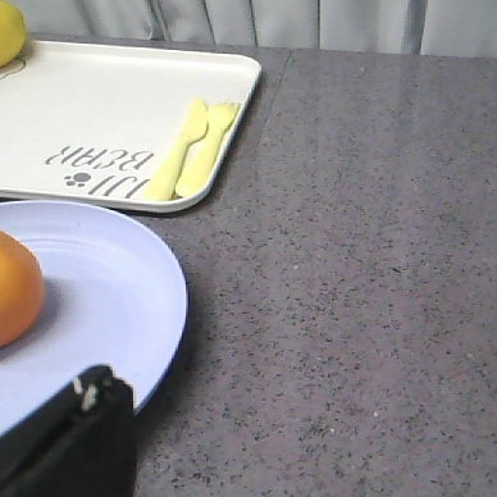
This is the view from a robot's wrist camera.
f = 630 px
### What lateral direction should the gripper take to retreat from the plate located at (115, 308)?
right

### Determine whether a 20 centimeters forward translation of the gripper leaves the fingertips short of the point level with the plate located at (115, 308).
yes

